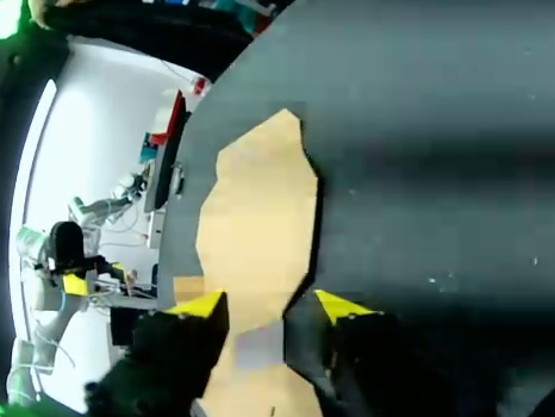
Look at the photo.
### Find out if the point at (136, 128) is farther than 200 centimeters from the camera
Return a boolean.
true

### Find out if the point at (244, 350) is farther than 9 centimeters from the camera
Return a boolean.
true

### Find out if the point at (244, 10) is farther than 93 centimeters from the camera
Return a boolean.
true

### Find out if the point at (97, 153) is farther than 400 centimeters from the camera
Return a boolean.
false

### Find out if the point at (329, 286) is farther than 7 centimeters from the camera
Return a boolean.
true

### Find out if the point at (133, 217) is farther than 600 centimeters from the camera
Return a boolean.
false

